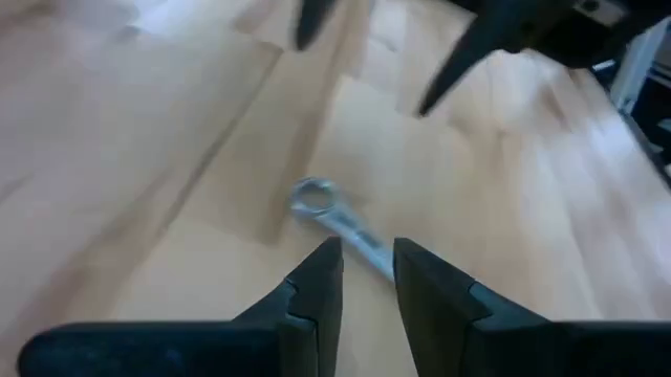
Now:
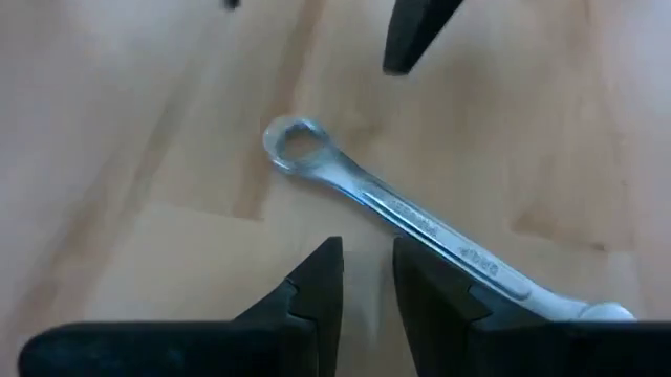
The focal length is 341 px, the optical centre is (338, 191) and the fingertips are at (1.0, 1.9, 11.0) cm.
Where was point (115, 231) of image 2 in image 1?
[152, 237]
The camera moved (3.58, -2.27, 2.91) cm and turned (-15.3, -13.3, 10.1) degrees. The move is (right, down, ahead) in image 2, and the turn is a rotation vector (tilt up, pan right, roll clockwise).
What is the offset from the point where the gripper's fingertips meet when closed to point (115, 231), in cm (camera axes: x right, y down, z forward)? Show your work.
Match in image 1: (152, 237)
Lens distortion: small
Without the rotation = (152, 237) rotated by (15.3, 13.3, -10.1) degrees = (248, 168)
Shift in x = 248 - 115 = 133 px
Pixels from centre = 248 - 338 = -90 px
Depth = (focal length * move right - pixels from centre * move ahead) / shift = (341 * 3.58 - (-90) * 2.91) / 133 = (1220.78 - (-261.9)) / 133 = 1482.68 / 133 = 11.1 cm
Right of the camera = (x - centre x) * depth / focal length = (115 - 338) * 11.1 / 341 = -7.3 cm
Down from the camera = (y - centre y) * depth / focal length = (231 - 191) * 11.1 / 341 = 1.3 cm
From the fingertips = (right, down, depth) - fingertips = (-7.3, 1.3, 11.1) - (1.0, 1.9, 11.0) = (-8.3, -0.6, 0.1) cm
Would closing now pinch that exact spot? no
